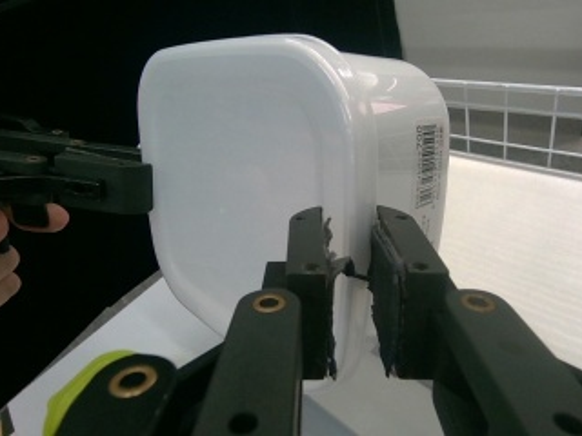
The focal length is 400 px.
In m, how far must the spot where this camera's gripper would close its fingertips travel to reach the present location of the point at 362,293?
0.019

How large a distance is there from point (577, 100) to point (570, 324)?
1628 mm

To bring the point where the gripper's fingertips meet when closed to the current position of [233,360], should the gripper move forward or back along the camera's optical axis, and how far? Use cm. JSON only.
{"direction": "back", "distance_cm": 5.5}

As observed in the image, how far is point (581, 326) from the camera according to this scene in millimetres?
159

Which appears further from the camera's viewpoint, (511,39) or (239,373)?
(511,39)

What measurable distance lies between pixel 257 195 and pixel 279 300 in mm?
89

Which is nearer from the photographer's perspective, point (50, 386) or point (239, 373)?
point (239, 373)

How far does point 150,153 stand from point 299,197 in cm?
10.5

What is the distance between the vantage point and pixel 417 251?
81mm

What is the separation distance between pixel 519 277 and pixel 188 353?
391 mm

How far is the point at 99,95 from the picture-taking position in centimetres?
107.3

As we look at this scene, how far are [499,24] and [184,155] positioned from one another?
1.625m

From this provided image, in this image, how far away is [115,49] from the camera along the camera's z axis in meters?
1.063

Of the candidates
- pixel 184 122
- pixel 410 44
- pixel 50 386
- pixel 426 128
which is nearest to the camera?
pixel 426 128

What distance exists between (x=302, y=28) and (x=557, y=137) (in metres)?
1.042

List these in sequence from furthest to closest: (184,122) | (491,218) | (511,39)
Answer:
1. (511,39)
2. (491,218)
3. (184,122)

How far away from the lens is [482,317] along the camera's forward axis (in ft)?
0.209

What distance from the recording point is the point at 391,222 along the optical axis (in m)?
0.096

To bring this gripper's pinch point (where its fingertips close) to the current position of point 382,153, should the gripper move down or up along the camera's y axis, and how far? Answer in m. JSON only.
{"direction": "up", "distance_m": 0.028}

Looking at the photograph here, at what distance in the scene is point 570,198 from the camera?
208mm

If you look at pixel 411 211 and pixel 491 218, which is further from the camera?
pixel 491 218

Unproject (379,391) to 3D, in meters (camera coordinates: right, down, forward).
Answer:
(0.079, 0.156, 0.348)

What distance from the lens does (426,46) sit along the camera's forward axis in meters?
1.649

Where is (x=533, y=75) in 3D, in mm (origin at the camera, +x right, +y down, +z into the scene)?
(919, -541, 1434)

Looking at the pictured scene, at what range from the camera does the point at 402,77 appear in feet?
0.436

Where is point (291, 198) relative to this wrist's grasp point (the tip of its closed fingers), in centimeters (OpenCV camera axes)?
(-1.5, -1.5, 2.5)

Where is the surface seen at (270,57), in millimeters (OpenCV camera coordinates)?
(-6, -50, 122)
